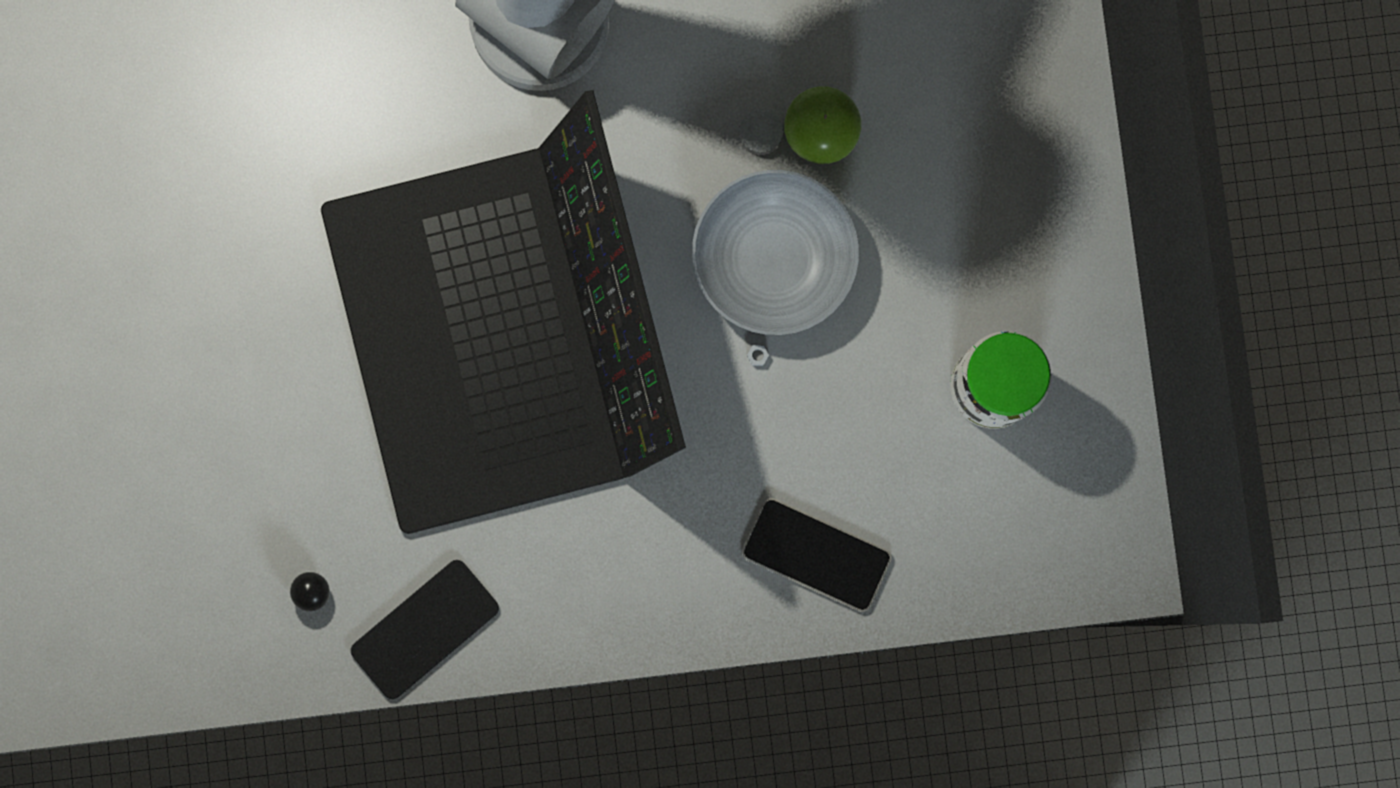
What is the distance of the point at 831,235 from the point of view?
259.7 centimetres

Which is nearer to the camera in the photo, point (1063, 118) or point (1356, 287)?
point (1063, 118)

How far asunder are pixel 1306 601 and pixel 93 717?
1.74 m

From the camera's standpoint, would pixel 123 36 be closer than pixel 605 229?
No

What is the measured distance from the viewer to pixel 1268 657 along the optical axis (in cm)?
351.3

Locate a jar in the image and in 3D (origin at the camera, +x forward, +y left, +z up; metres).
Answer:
(1000, 380), at (2.473, -0.291, 0.013)

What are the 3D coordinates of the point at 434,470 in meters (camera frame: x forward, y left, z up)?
(2.574, 0.268, -0.077)

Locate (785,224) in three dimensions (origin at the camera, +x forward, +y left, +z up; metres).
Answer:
(2.611, -0.088, 0.173)

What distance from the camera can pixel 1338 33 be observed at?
3.60 meters

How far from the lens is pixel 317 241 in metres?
2.61

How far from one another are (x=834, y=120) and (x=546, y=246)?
319 mm

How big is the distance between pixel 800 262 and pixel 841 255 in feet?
0.15

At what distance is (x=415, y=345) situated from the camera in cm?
258.5

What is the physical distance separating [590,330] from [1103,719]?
4.110 ft

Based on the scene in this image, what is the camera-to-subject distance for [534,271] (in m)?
2.59

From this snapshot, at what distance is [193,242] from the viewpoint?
260.4cm

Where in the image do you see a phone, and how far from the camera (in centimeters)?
(424,629), 256.2 centimeters

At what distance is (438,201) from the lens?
2.60 metres
